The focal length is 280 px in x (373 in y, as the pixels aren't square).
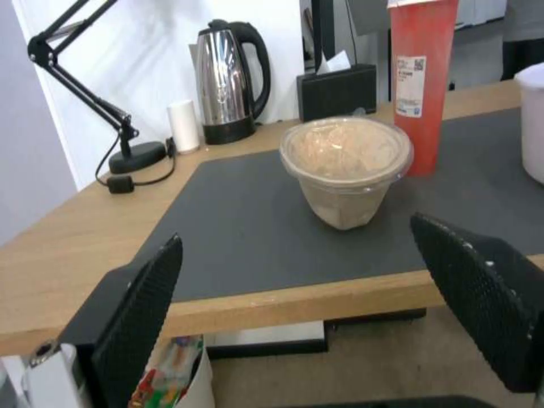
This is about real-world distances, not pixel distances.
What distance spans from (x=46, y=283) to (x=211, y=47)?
0.539m

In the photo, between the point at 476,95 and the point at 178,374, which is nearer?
the point at 476,95

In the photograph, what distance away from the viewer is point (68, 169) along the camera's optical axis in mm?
974

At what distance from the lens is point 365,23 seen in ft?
6.118

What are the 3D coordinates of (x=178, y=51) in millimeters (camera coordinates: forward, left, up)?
(834, 279, 356)

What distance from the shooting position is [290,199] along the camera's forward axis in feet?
1.337

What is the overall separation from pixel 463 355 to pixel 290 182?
1.097 m

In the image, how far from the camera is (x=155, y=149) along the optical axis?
72.7 centimetres

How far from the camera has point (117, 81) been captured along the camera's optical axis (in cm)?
87.4

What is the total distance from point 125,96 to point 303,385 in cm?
102.4

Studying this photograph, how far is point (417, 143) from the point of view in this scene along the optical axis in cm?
38.5

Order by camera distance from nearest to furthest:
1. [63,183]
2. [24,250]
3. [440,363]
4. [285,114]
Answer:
[24,250]
[285,114]
[63,183]
[440,363]

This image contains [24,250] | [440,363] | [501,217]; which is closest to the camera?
[501,217]

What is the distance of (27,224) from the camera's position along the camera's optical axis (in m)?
0.855

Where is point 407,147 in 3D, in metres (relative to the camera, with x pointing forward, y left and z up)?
(0.299, -0.149, 0.050)

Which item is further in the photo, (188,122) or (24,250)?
(188,122)

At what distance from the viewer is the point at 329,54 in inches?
36.41

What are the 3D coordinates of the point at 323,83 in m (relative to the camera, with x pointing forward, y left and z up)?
(0.722, -0.139, 0.245)

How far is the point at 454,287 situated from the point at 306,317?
0.168m

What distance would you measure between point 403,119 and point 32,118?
1.057 m

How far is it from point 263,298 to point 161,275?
0.538 ft

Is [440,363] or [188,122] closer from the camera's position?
[188,122]

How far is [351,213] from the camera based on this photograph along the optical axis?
11.45 inches
